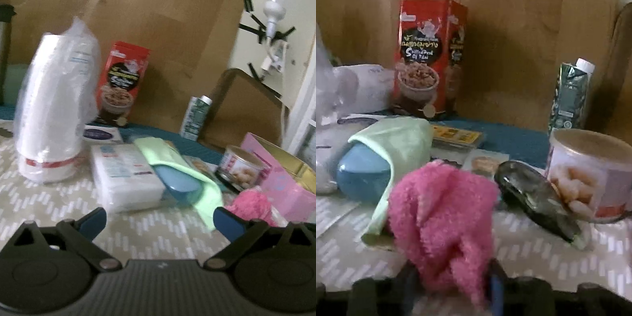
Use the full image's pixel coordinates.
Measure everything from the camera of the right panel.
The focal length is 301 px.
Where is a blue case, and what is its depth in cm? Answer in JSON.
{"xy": [362, 174], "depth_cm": 21.2}
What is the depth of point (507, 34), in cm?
45.3
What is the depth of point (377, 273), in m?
0.170
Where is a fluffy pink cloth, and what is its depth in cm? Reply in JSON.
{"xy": [444, 214], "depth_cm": 12.8}
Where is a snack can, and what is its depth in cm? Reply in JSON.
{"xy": [593, 174], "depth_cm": 21.3}
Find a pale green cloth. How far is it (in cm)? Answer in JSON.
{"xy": [398, 137], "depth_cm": 25.1}
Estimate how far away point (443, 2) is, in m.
0.369
